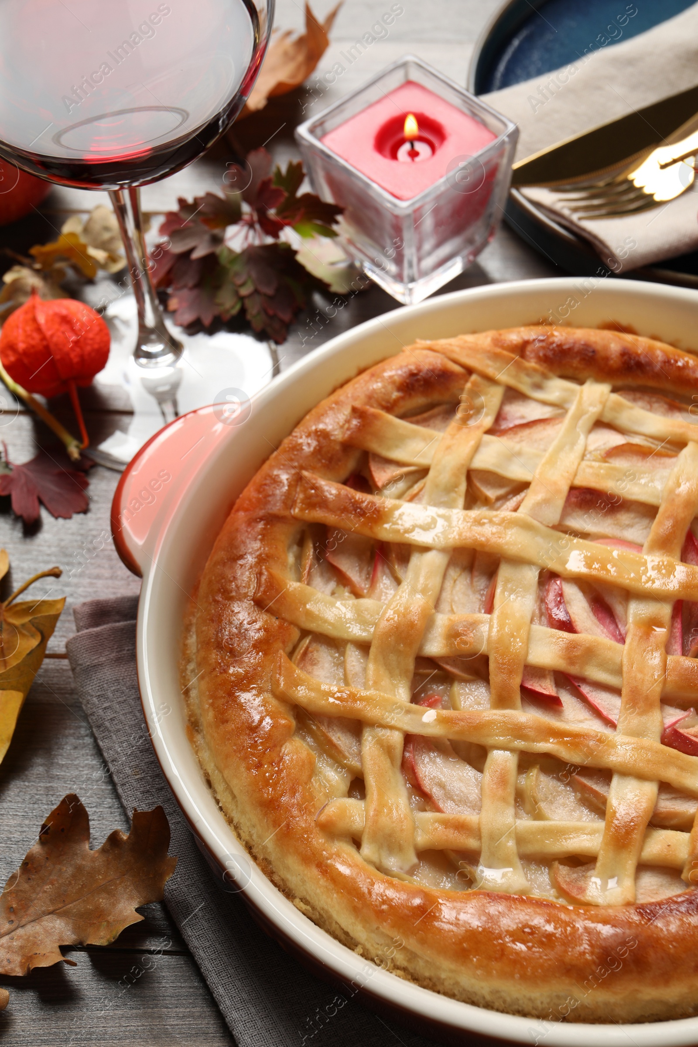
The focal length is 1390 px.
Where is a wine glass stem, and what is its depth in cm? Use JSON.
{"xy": [142, 286], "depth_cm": 52.5}
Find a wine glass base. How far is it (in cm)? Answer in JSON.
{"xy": [175, 380], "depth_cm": 55.6}
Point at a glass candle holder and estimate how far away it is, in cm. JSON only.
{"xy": [411, 175], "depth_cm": 53.7}
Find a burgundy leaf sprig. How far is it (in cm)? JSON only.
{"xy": [243, 249], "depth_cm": 55.8}
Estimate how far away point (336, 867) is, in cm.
40.6
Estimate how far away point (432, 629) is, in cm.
43.1
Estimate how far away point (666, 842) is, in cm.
40.5
